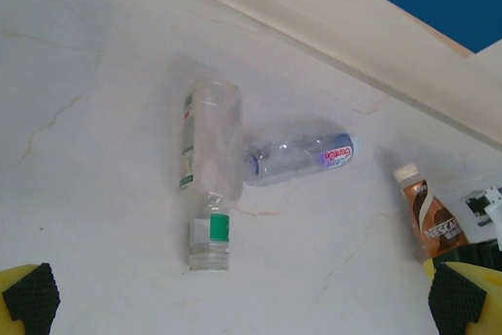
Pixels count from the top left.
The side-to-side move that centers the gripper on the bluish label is 129 millimetres to the right.
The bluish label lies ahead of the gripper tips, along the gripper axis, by 366 millimetres.
